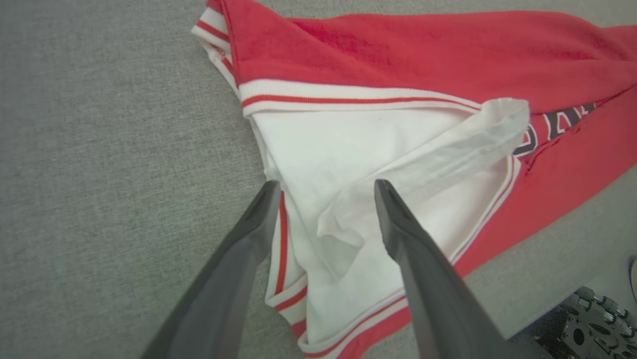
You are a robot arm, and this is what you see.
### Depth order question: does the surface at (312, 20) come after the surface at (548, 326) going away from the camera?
No

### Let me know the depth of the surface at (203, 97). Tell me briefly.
134 millimeters from the camera.

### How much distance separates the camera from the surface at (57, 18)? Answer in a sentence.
I'd estimate 131 millimeters.

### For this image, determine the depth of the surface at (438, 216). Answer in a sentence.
I'd estimate 141 millimeters.

